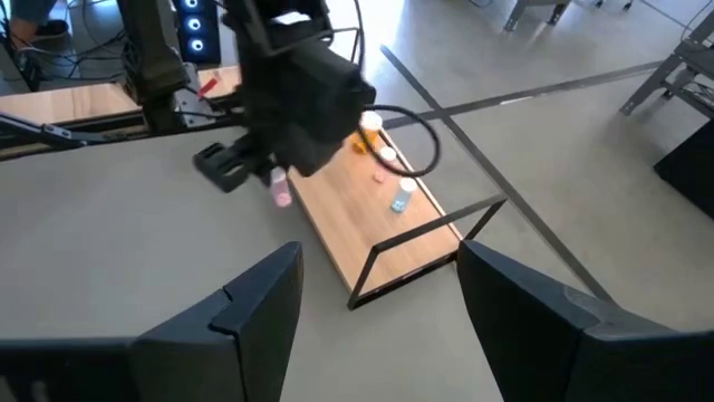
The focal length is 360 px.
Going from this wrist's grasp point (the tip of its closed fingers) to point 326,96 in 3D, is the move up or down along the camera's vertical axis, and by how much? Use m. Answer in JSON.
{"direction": "up", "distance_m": 0.101}

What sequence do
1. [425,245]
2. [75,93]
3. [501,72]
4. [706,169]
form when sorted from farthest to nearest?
1. [501,72]
2. [706,169]
3. [75,93]
4. [425,245]

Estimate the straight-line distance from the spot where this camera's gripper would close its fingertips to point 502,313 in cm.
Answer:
3.7

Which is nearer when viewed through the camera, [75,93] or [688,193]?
[75,93]

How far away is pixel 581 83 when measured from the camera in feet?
9.124

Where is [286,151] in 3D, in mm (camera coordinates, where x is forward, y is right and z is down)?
(382, -71, -50)

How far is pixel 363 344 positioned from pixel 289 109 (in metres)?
0.334

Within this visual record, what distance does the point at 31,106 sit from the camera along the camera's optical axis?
2.103 ft

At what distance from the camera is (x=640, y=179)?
2.182 m

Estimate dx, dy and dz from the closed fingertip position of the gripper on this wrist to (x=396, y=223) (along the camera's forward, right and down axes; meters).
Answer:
(0.465, 0.056, 0.020)

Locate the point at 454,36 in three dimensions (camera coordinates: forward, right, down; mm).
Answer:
(2897, 801, -1301)

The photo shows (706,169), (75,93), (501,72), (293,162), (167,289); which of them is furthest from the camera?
(501,72)

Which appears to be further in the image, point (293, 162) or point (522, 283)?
point (293, 162)

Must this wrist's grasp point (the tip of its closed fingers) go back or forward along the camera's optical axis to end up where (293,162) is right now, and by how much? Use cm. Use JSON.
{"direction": "forward", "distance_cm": 27.2}

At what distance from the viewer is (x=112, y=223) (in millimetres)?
537

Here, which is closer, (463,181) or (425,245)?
(425,245)

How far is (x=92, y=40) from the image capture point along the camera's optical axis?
1.906 meters

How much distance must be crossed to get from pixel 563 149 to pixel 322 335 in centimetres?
225.6

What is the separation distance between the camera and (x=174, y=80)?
0.576m

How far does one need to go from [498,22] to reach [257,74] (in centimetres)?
345.3

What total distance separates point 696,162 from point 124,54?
2700mm

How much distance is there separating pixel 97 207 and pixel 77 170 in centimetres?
8.7

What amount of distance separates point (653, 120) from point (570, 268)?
67.49 inches

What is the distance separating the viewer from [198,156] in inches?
14.66

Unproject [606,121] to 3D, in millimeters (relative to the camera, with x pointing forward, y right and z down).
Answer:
(2505, 1751, -542)

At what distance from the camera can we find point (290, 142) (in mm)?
374

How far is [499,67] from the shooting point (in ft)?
8.913
